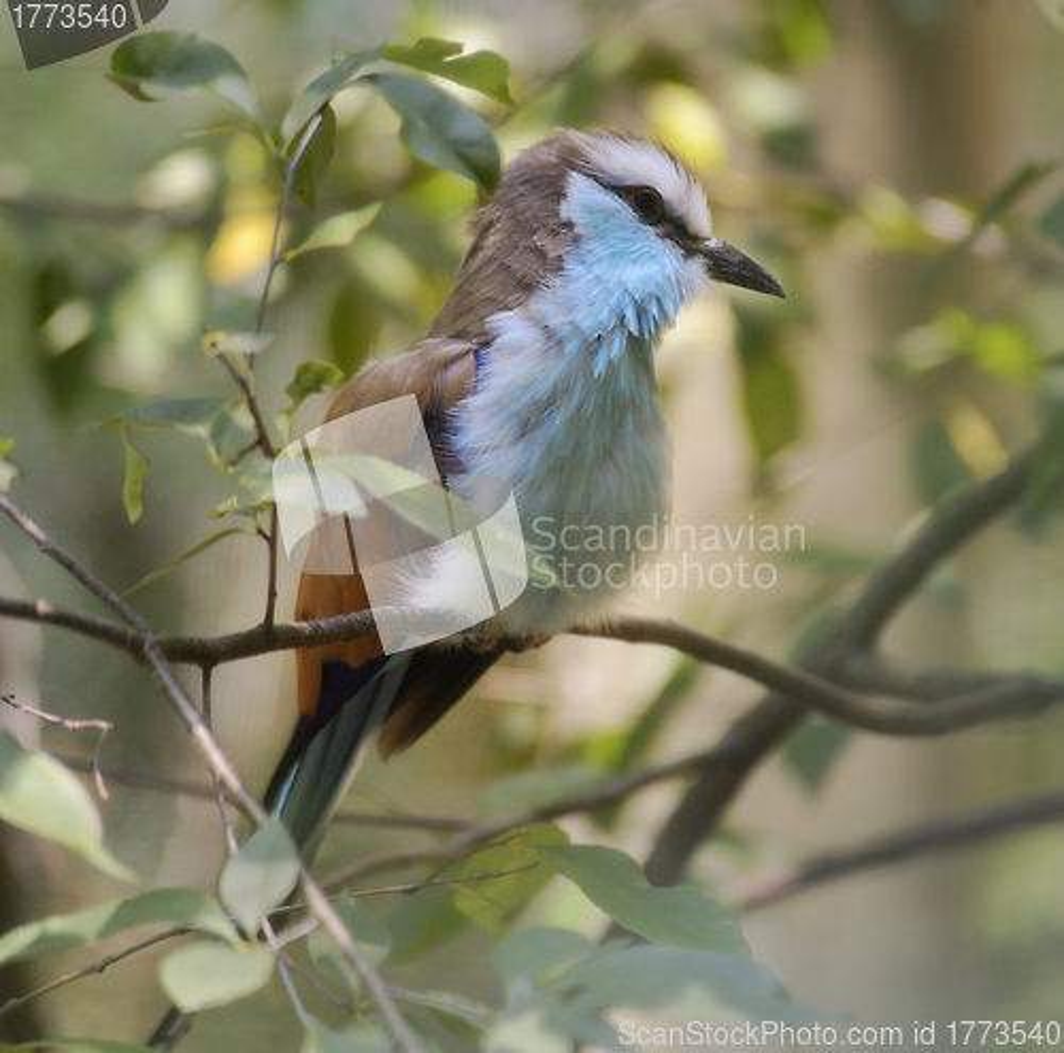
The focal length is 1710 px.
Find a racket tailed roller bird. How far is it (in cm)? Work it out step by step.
Pixel: (522, 430)
Opposite edges: (311, 845), (662, 149)
Apparent size = √((662 − 311)² + (845 − 149)²) = 779 px
Real size ≈ 25.0 cm
Distance from the camera = focal length × real size ÷ apparent size = 1710 × 25.0 ÷ 779 = 54.9 cm
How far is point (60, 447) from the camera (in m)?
0.620
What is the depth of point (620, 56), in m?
0.702
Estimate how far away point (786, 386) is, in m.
0.698
